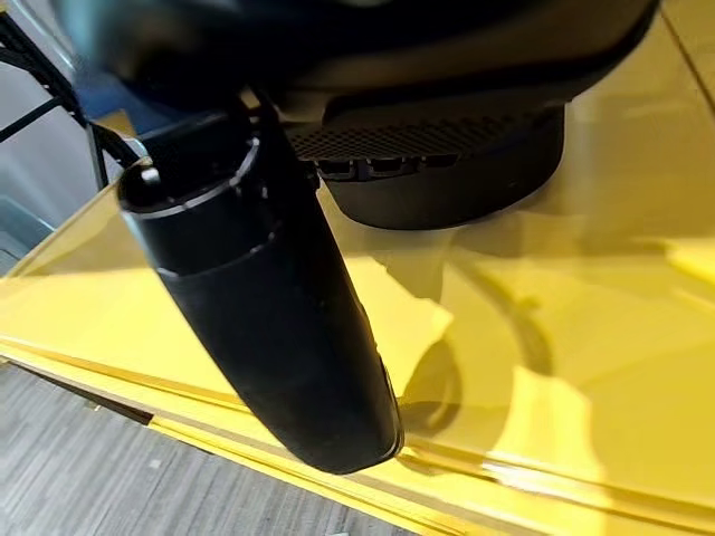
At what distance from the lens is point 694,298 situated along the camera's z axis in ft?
0.414

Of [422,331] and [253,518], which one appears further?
[253,518]

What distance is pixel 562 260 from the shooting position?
6.26 inches

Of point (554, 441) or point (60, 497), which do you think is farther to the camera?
point (60, 497)

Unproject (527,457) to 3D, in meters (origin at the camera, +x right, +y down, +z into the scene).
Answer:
(0.056, 0.059, 0.111)

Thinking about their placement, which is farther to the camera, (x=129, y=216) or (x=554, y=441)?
(x=554, y=441)

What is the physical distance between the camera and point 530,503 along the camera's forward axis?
0.346ft

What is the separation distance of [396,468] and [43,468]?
5.155 feet

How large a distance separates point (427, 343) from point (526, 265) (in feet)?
0.205

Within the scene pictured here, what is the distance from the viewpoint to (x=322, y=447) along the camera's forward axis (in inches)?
2.87

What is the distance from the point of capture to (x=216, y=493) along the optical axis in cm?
80.5

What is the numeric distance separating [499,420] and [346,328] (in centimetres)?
8.6

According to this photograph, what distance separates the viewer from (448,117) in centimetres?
6.0

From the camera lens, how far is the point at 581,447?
4.25 inches

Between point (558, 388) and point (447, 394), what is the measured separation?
0.039 m

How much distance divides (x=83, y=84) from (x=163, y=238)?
0.079ft

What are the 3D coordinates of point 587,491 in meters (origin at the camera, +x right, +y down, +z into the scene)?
(0.069, 0.065, 0.102)

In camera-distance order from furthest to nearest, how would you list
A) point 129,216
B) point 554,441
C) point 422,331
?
point 422,331
point 554,441
point 129,216

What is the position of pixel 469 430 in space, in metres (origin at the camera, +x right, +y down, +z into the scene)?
(0.041, 0.055, 0.123)

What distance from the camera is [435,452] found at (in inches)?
4.85

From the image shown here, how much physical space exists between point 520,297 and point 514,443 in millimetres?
63

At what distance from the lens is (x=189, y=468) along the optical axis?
0.881 m

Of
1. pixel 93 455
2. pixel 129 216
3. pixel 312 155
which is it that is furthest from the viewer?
pixel 93 455
